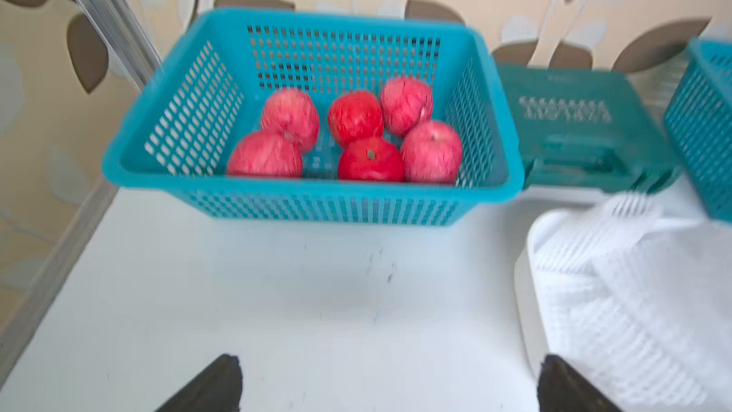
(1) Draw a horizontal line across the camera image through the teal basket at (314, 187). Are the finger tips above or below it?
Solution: In the camera image, the finger tips are below the teal basket at (314, 187).
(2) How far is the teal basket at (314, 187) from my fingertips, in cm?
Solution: I'd put it at 17cm.
